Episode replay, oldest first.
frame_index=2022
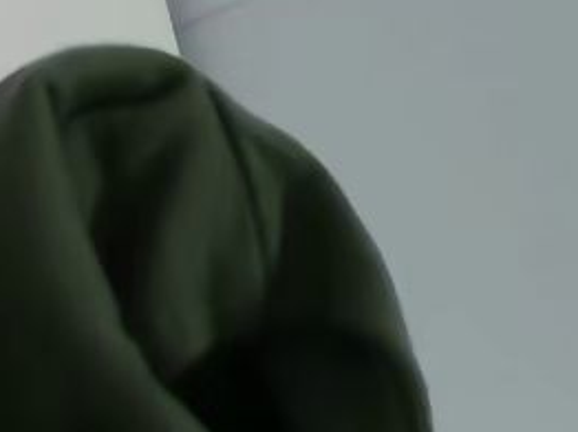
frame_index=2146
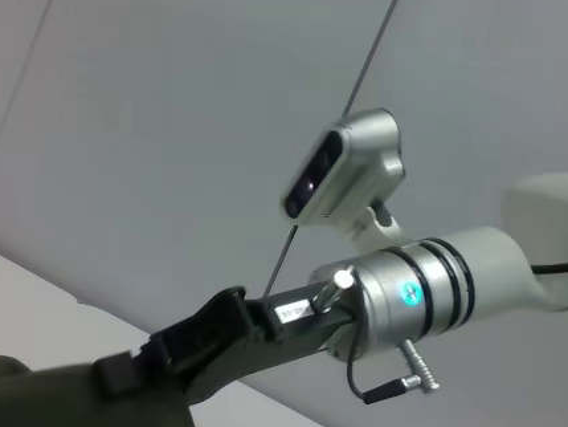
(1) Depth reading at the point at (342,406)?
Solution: 840 mm
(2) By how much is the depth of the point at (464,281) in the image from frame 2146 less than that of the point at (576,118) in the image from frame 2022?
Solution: 222 mm
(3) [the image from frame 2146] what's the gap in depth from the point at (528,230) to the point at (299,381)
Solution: 286 mm
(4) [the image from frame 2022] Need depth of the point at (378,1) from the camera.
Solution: 793 mm
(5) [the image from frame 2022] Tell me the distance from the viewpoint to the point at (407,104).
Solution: 770 mm
